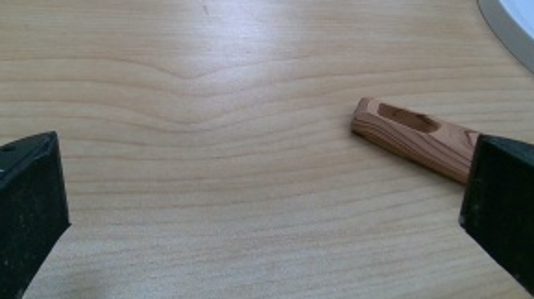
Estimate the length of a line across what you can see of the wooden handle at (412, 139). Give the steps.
Actual span ≈ 1.7 cm
Opposite edges: (407, 157), (421, 115)
Apparent span = √((421 − 407)² + (157 − 115)²) = 44 px
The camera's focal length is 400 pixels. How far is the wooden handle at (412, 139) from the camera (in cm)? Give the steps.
Depth = focal length × actual span / apparent span = 400 × 1.7 / 44 = 15.5 cm
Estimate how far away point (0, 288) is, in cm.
6.5
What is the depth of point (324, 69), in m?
0.179
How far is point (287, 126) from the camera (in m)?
0.154
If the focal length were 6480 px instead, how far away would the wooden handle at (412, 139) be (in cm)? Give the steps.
Depth = focal length × actual span / apparent span = 6480 × 1.7 / 44 = 250.4 cm
